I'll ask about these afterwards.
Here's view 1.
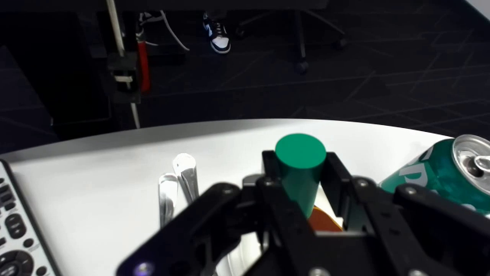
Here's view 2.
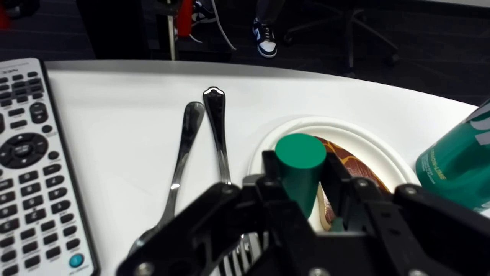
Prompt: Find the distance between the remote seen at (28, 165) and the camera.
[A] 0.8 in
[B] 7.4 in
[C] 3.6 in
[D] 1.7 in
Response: B

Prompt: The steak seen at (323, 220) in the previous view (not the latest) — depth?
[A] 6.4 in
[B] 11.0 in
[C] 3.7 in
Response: B

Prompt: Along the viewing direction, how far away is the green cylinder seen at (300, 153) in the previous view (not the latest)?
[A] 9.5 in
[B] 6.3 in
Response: B

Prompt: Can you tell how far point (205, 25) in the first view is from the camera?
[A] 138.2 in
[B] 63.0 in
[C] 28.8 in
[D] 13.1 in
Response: B

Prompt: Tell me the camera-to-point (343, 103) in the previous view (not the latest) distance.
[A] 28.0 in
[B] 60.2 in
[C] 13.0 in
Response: B

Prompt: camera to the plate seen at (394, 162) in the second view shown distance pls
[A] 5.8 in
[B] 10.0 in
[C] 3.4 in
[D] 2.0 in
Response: B

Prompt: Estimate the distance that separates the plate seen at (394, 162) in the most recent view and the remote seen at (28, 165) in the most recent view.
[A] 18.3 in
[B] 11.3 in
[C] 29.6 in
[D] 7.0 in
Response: B

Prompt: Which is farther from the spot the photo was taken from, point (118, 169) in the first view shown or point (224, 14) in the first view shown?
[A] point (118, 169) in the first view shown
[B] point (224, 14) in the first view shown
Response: B

